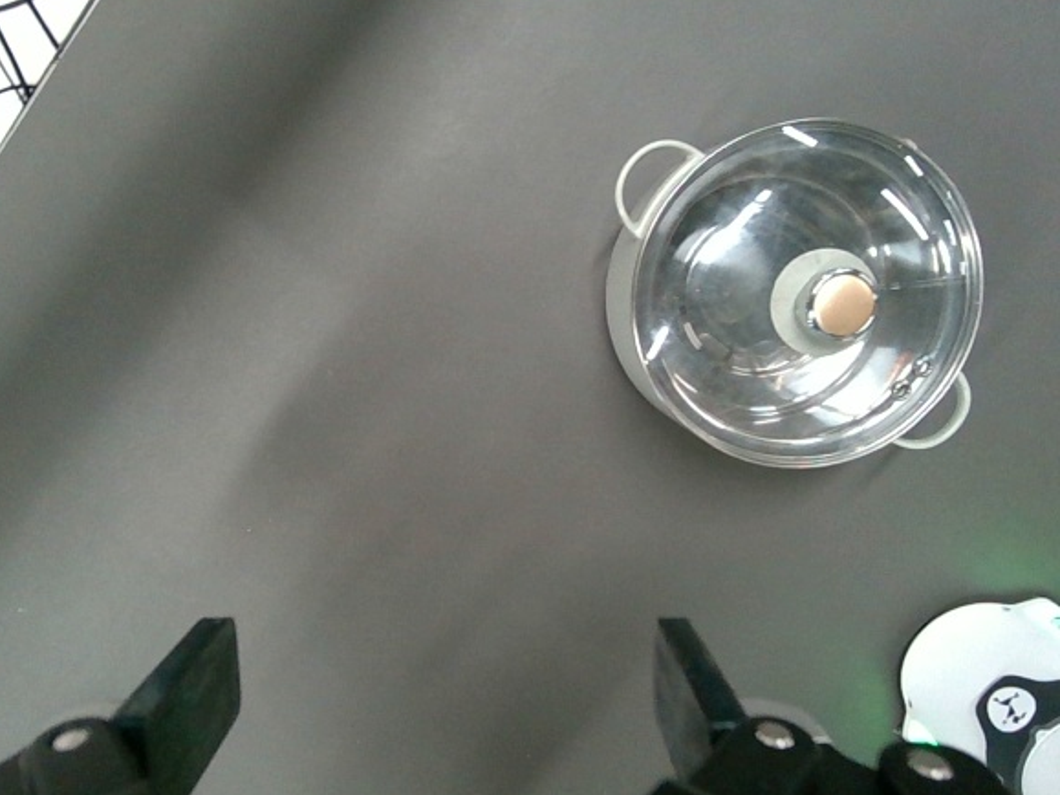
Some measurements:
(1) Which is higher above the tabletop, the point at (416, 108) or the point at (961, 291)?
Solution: The point at (961, 291).
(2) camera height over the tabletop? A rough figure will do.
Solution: 628 mm.
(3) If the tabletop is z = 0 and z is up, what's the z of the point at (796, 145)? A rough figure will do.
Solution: 120 mm.
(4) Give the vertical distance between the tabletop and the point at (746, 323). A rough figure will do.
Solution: 23 mm.
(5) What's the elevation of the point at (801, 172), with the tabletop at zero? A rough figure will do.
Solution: 83 mm.
